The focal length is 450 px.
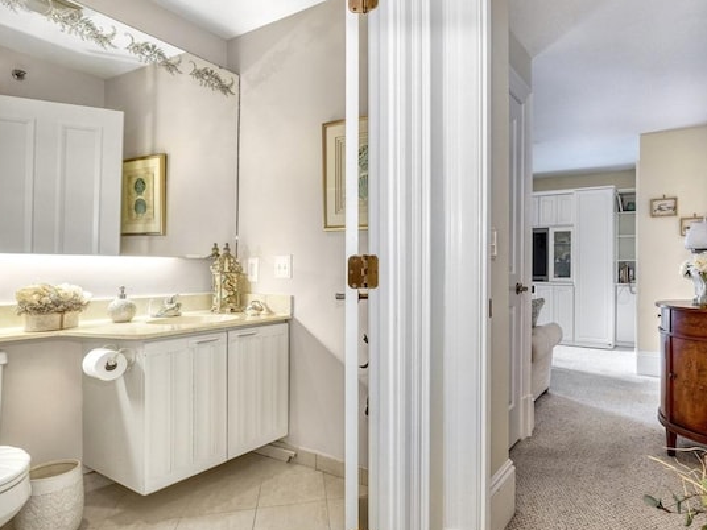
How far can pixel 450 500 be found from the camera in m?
1.49

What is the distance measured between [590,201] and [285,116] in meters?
5.20

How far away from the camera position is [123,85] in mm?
2326

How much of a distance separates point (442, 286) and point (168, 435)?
1.44m

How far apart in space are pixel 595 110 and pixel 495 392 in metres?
3.34

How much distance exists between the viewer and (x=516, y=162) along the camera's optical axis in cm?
283

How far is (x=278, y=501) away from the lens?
7.39 feet

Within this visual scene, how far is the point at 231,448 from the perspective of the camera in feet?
7.65

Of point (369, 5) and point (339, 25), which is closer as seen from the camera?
point (369, 5)

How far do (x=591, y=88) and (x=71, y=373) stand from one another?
4014 mm

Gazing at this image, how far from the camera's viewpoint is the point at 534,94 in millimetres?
3723

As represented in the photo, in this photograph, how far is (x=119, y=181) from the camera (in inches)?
91.4

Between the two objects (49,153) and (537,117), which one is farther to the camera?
(537,117)

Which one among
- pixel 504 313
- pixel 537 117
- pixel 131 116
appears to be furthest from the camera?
pixel 537 117

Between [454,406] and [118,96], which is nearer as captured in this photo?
[454,406]

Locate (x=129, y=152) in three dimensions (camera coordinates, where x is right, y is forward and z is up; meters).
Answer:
(-1.16, 2.37, 0.59)

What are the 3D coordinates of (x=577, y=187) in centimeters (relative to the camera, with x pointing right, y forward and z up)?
(337, 666, 116)

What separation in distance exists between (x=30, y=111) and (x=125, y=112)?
45cm

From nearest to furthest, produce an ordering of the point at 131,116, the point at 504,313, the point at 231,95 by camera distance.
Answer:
the point at 504,313, the point at 131,116, the point at 231,95

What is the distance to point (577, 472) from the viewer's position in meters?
2.47

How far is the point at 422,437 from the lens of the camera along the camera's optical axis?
1.37 meters

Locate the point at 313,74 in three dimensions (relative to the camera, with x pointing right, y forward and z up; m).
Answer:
(-0.22, 2.53, 1.07)

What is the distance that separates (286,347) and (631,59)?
3034mm
